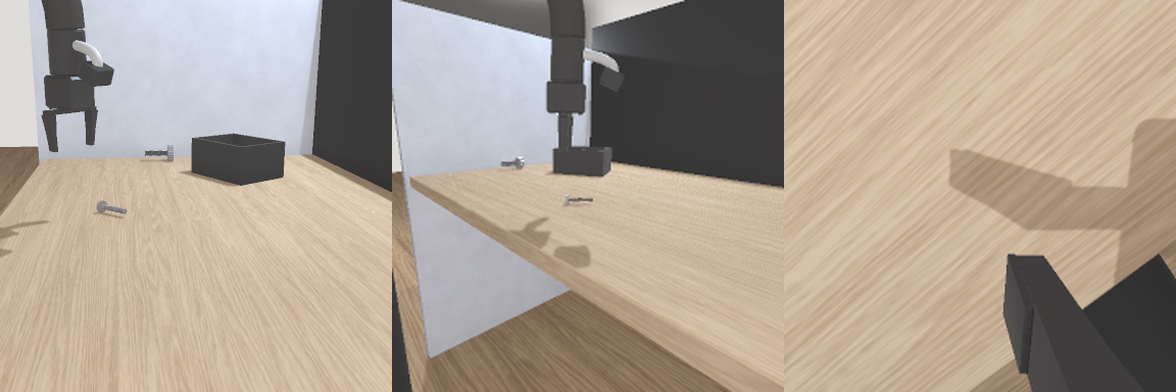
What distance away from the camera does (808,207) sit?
0.229 m

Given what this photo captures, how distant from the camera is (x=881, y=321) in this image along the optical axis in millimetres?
255

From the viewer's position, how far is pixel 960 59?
21.1 centimetres

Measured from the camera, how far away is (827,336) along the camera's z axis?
10.08 inches

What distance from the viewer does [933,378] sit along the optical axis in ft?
0.885

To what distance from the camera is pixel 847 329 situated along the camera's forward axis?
0.255 m

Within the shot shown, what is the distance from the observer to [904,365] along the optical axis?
26.5cm
